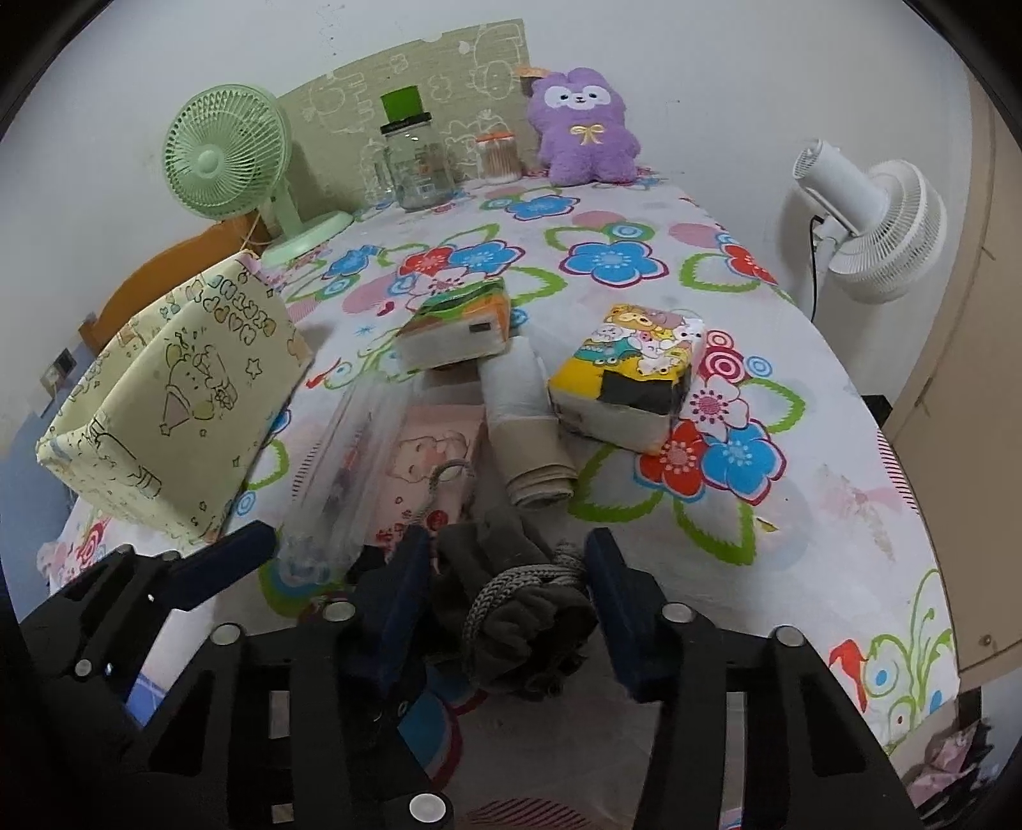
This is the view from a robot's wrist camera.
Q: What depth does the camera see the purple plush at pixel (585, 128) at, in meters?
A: Maybe 0.381 m.
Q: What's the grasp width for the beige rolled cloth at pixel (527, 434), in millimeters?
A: It measures about 28 mm.
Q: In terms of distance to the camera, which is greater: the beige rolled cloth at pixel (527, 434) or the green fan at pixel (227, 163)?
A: The green fan sits farther back.
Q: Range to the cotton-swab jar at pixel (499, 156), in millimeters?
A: Its depth is about 460 mm.
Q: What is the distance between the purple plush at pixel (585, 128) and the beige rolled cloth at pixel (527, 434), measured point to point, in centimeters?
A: I'd say 46.5 cm.
